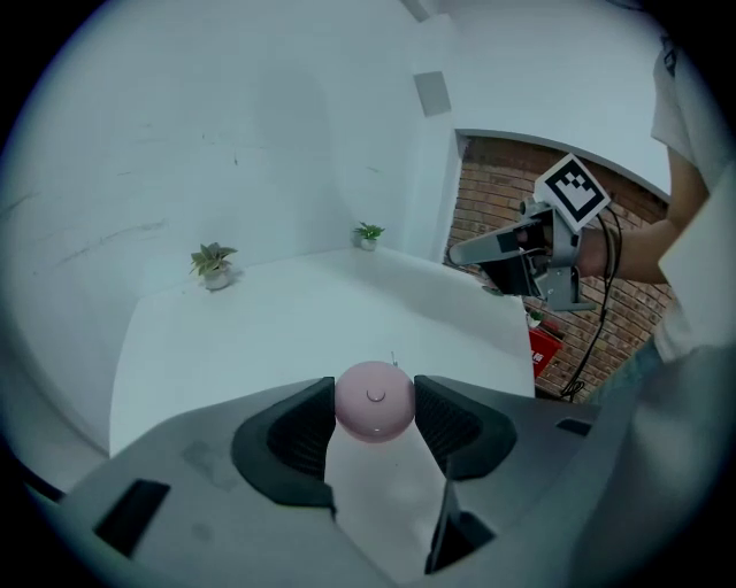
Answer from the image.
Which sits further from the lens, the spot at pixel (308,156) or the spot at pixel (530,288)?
spot at pixel (308,156)
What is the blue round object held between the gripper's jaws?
It's pink, not blue.
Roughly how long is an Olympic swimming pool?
50 metres
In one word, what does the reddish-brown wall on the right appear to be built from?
Brick
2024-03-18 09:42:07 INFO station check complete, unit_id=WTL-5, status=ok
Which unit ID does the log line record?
The unit ID recorded is WTL-5.
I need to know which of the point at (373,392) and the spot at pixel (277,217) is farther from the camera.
spot at pixel (277,217)
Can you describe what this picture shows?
A gripper holds a round pink object over a white table with two small potted plants, while a person on the right wears or holds another gripper device with a black-and-white marker.
